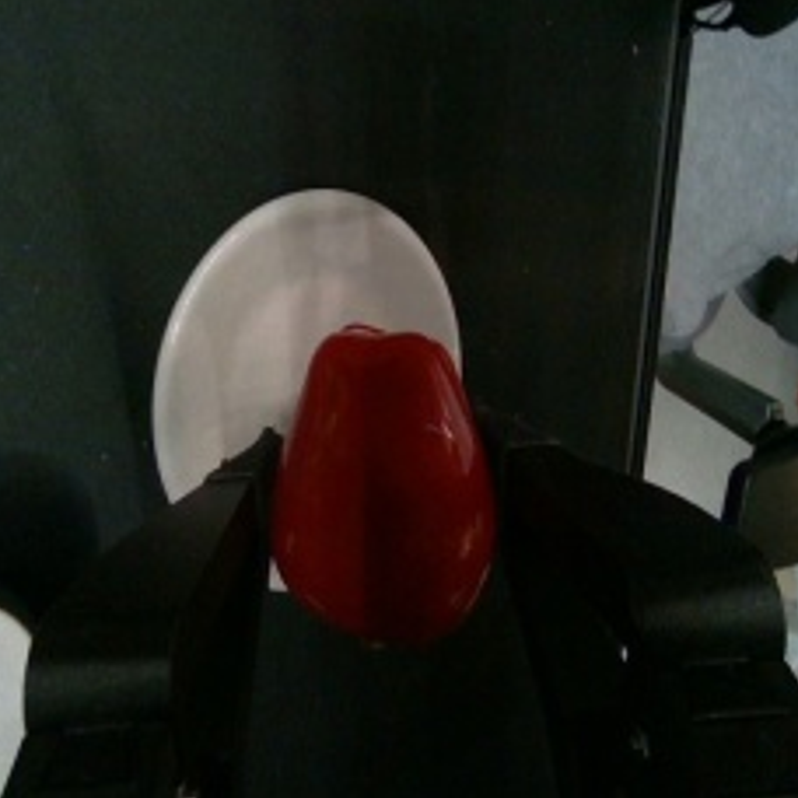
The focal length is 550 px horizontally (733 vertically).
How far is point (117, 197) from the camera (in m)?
0.16
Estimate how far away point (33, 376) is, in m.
0.16
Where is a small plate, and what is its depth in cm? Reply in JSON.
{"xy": [295, 327], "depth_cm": 17.8}
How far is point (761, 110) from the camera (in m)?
0.47
